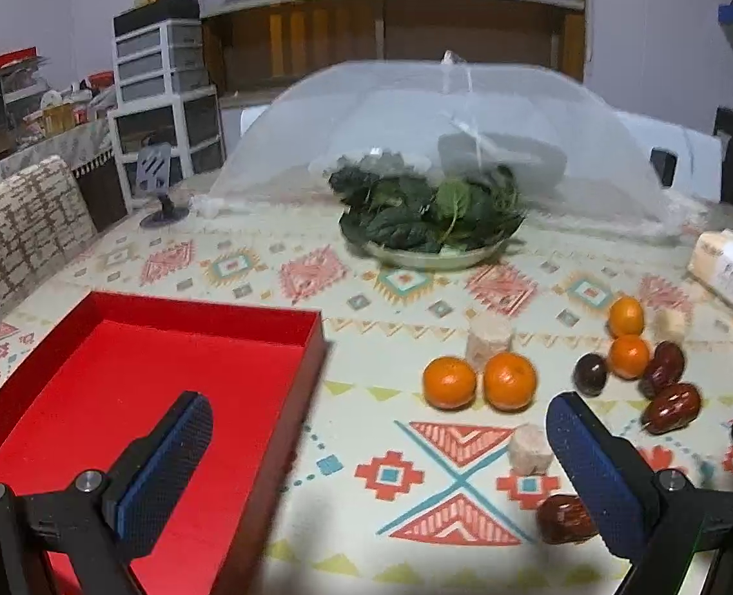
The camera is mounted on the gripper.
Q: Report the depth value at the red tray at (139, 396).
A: 247 millimeters
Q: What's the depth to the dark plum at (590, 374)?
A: 229 millimeters
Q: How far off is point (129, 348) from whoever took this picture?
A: 291 millimeters
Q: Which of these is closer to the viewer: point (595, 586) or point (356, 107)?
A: point (595, 586)
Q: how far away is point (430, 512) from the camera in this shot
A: 183 millimeters
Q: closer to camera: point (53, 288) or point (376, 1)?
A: point (53, 288)
